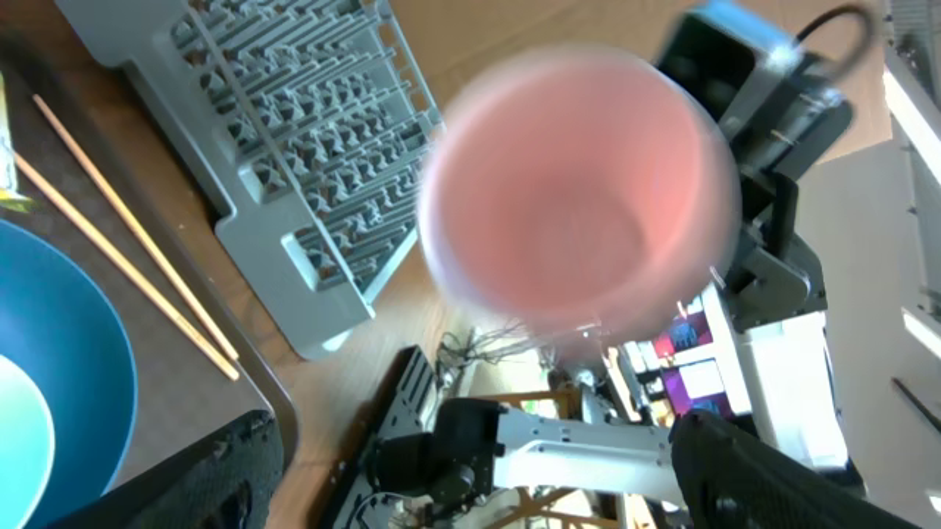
* **end effector tip to the bowl seen at (63, 337) distance:** 31 centimeters
